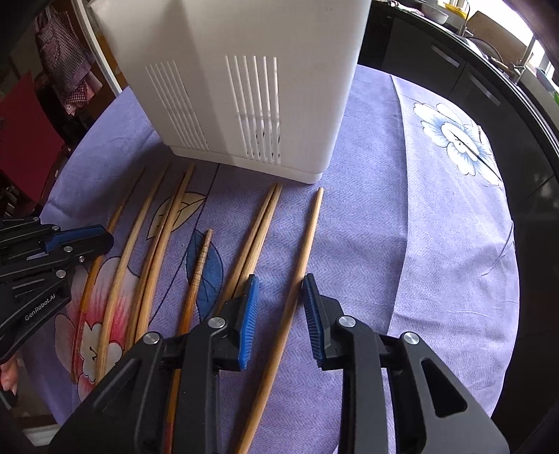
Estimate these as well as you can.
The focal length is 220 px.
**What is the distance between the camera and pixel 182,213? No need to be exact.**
It's about 15 cm away.

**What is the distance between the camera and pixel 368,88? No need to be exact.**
It's about 21 cm away.

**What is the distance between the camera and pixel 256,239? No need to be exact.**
It's about 14 cm away.

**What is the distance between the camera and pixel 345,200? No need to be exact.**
It's about 15 cm away.

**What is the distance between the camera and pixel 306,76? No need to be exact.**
It's about 7 cm away.

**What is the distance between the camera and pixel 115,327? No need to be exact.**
It's about 12 cm away.

